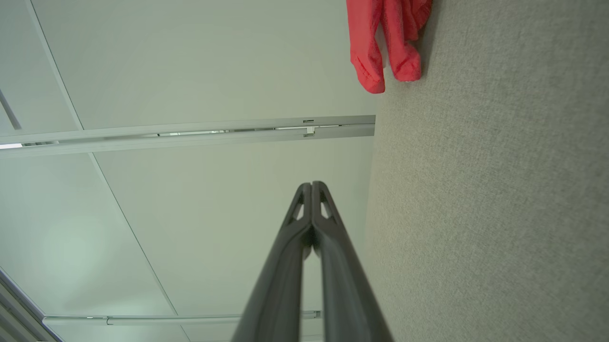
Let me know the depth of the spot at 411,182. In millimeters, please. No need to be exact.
240 millimetres.
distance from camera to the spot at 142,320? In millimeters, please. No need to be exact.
940 millimetres.
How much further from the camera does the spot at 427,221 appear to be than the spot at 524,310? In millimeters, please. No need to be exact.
86 millimetres.
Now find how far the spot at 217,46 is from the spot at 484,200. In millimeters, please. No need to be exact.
593 millimetres.
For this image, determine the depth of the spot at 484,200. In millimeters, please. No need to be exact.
150 millimetres.
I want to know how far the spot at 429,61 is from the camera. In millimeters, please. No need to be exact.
190 millimetres.
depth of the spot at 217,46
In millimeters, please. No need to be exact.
541 millimetres.
